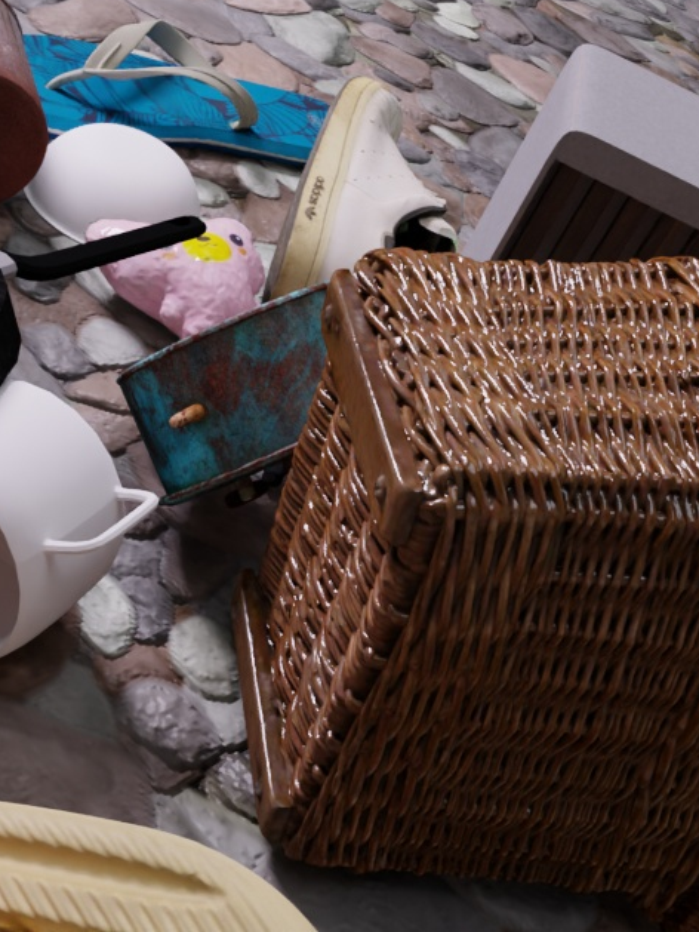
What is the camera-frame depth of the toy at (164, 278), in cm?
72.7
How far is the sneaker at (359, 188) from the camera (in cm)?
83.8
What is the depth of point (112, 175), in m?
0.775
